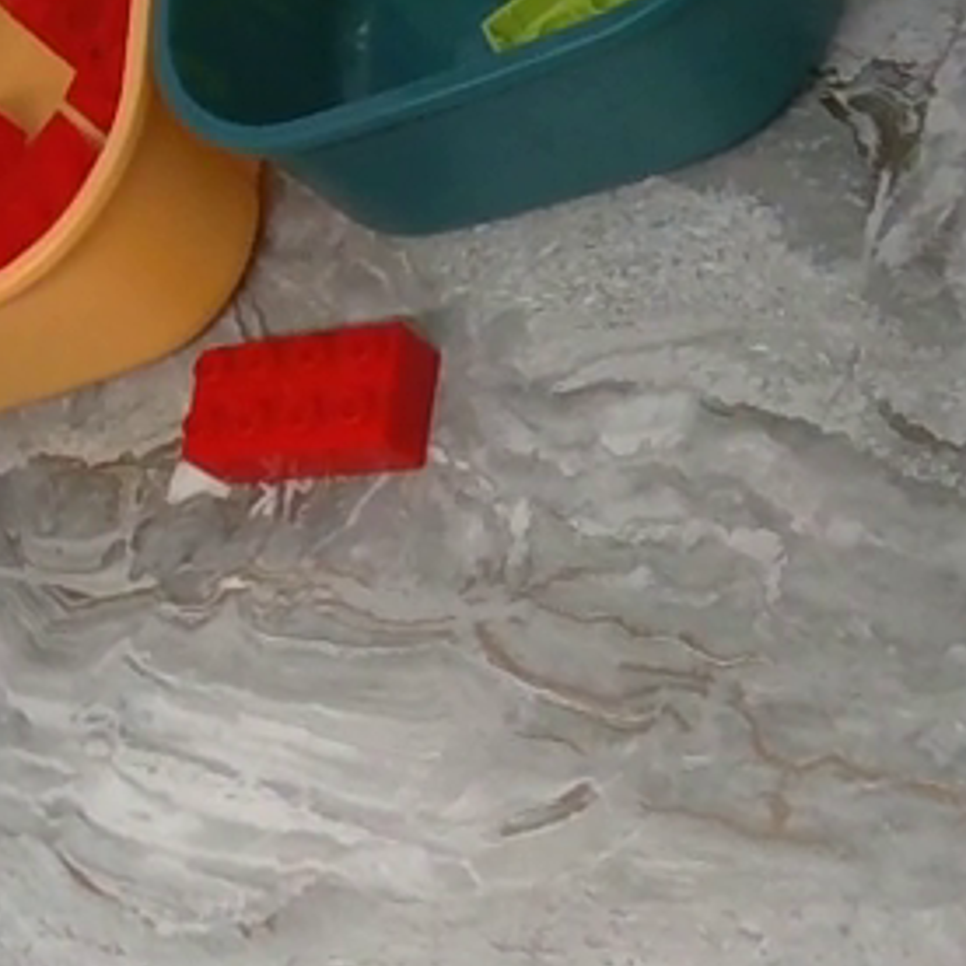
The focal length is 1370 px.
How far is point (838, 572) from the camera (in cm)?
28.7
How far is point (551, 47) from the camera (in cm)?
27.1
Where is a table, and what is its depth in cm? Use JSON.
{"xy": [922, 778], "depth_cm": 26.9}
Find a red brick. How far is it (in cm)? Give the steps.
Position in the image: (309, 400)
Endpoints: (186, 419), (437, 392)
Size in pixels = √((437 − 186)² + (419 − 392)²) = 252 px
Real size ≈ 6.6 cm
Distance = focal length × real size ÷ size in pixels = 1370 × 6.6 ÷ 252 = 35.9 cm
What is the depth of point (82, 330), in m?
0.36
